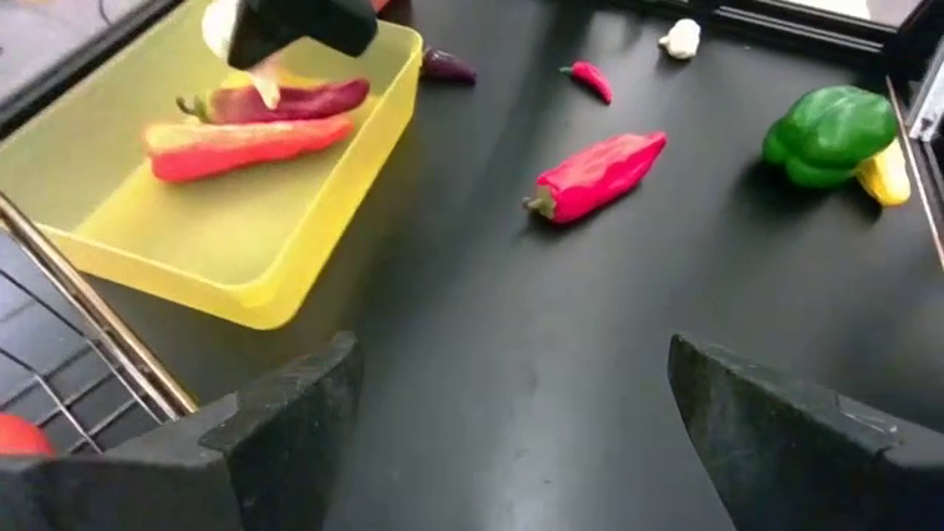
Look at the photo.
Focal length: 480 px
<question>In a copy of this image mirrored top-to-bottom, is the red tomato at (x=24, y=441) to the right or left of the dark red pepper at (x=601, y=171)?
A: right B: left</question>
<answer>B</answer>
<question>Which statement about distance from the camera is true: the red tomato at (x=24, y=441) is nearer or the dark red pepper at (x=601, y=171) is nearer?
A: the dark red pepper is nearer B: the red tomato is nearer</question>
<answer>B</answer>
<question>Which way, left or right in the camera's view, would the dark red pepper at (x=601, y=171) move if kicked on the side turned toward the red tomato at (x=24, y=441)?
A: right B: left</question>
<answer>A</answer>
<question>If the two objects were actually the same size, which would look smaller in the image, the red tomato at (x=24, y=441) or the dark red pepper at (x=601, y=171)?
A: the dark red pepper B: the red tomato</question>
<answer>A</answer>
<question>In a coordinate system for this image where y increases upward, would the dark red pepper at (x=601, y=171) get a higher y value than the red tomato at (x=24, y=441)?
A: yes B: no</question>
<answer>A</answer>
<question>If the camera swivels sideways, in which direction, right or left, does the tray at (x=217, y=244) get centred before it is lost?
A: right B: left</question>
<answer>B</answer>
